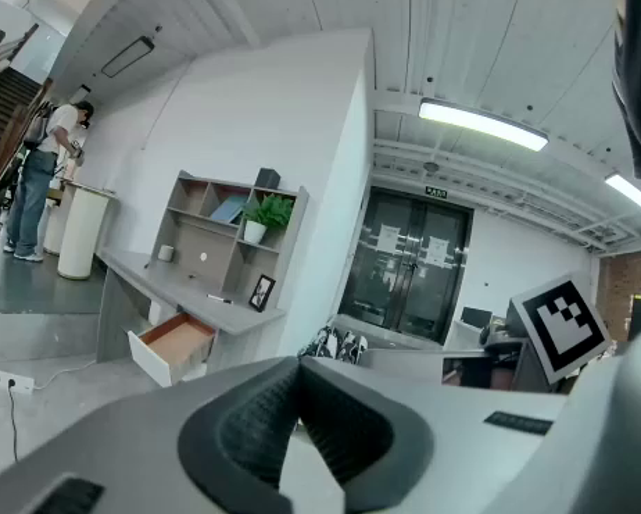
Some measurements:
[request] Which one is closer up, point [447, 274] or point [212, 224]?
1: point [212, 224] 2: point [447, 274]
[reply] 1
[request] What depth would a depth sensor at the camera report for point [436, 300]?
1: 11 feet 2: 2 feet 3: 6 feet 4: 3 feet
[reply] 1
[request] how far away is point [366, 246] from point [212, 224]
1: 1 foot 2: 5 feet 3: 9 feet 4: 2 feet
[reply] 3
